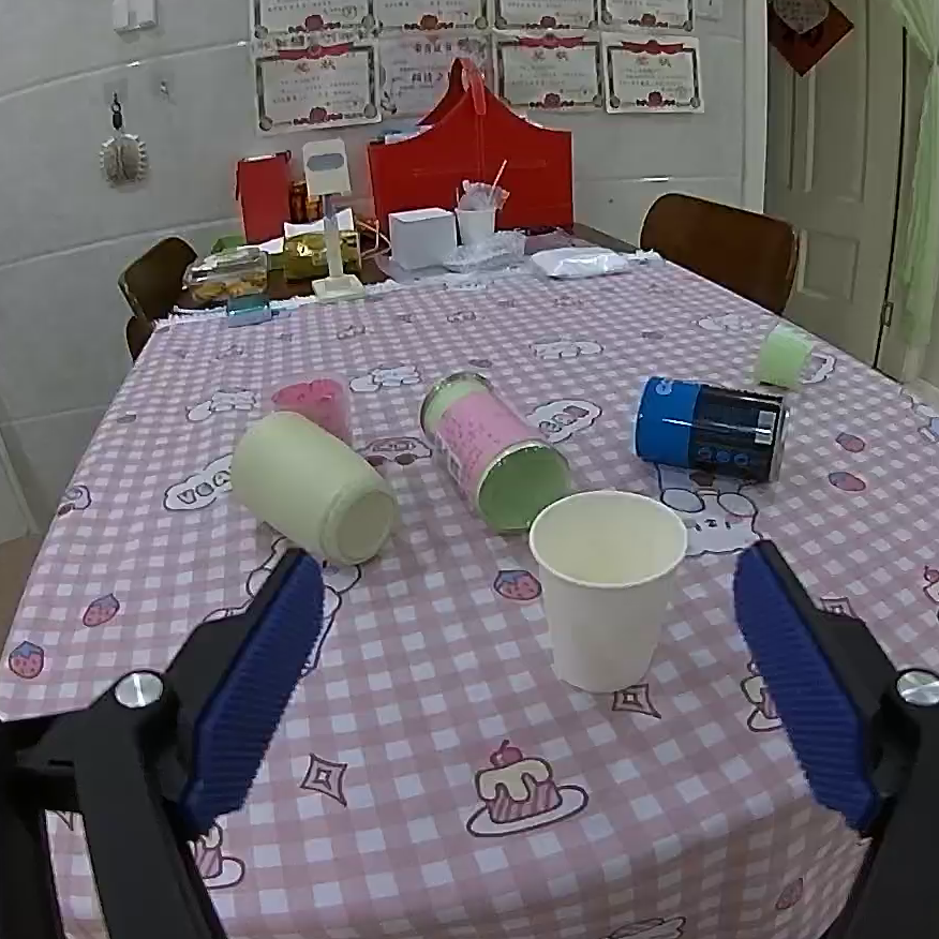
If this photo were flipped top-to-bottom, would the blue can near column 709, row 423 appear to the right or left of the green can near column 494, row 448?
right
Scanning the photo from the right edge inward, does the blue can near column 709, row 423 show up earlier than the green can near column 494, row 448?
yes
